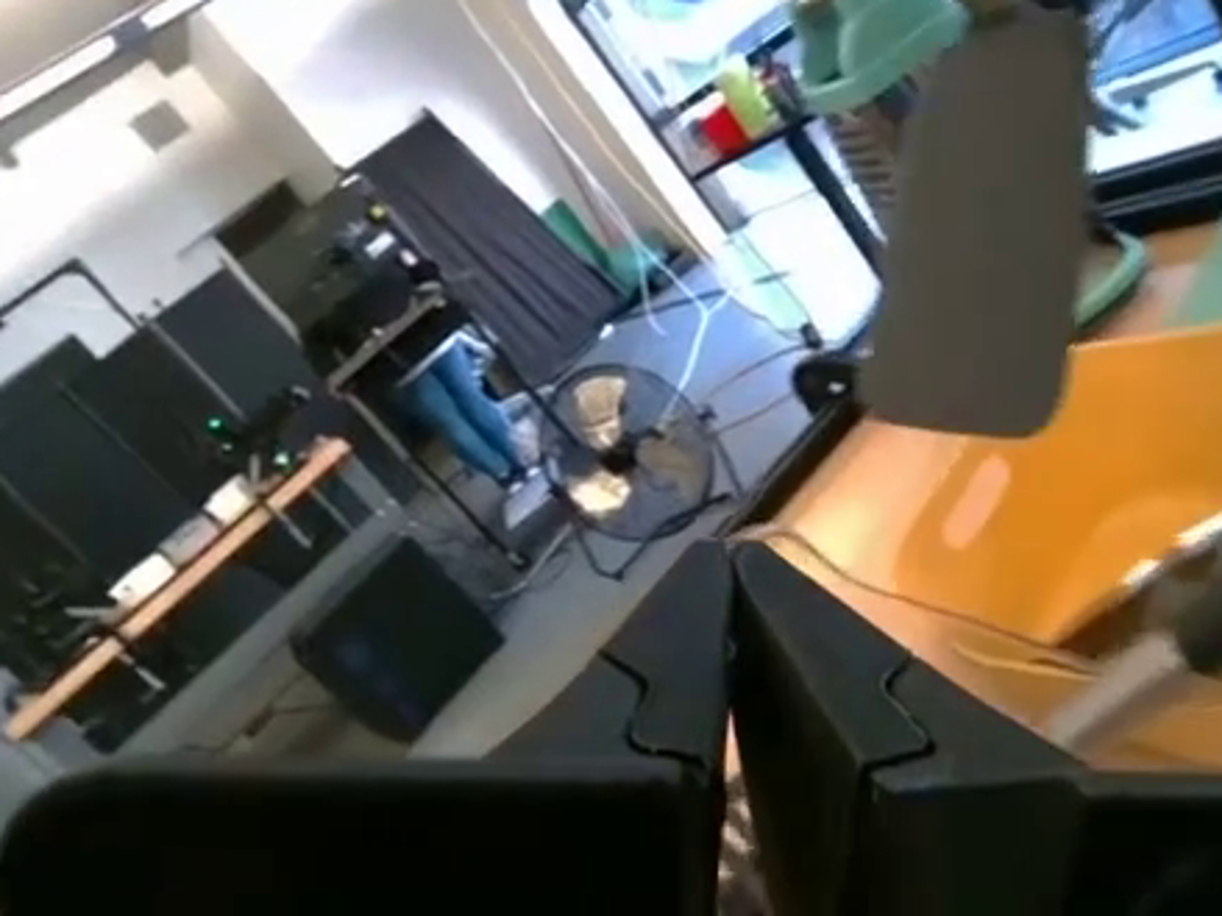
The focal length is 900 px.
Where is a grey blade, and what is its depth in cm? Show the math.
Position in the image: (995, 221)
Edge pixels: (955, 432), (1026, 0)
Size in pixels = √((1026 - 955)² + (432 - 0)²) = 438 px
Actual size ≈ 12.1 cm
Distance = focal length × actual size / size in pixels = 900 × 12.1 / 438 = 24.9 cm
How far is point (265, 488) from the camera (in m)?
2.93
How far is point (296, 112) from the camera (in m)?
4.77
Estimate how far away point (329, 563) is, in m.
3.00
